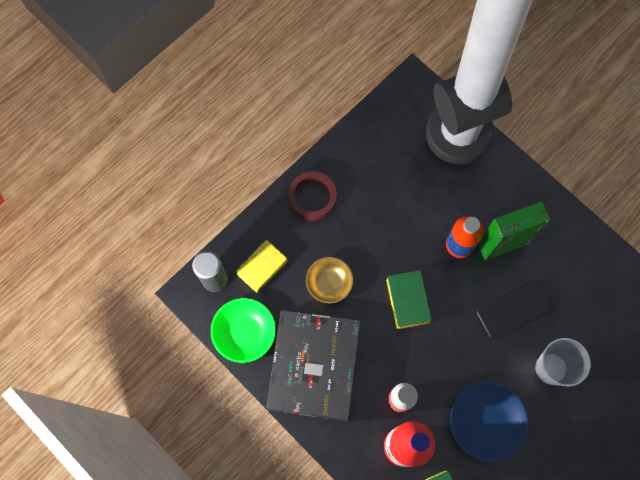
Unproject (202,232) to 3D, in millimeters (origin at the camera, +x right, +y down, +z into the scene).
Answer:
(-374, -24, 2672)

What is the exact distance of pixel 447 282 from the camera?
67.46 inches

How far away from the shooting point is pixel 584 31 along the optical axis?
284.9 cm

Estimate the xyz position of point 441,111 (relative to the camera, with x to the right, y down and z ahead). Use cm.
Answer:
(23.9, -25.2, 164.9)

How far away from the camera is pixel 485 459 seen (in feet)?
5.22

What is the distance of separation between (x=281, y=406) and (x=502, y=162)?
69.1 centimetres

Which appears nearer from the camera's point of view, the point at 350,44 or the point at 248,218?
the point at 248,218

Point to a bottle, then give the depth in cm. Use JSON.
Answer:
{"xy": [409, 445], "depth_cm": 137.4}

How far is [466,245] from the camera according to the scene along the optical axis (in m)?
1.63

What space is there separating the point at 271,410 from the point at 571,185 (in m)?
1.49

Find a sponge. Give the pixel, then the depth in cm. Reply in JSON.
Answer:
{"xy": [262, 266], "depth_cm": 169.2}

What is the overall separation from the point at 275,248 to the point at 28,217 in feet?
4.27

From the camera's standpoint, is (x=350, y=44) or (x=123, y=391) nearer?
(x=123, y=391)

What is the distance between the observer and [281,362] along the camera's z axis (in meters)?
1.62

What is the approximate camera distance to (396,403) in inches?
61.72

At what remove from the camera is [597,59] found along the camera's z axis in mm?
2822

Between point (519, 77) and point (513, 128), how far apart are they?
18.6cm

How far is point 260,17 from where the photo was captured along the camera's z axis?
287.0cm

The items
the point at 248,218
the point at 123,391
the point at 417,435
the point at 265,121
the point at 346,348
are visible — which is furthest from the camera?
the point at 265,121
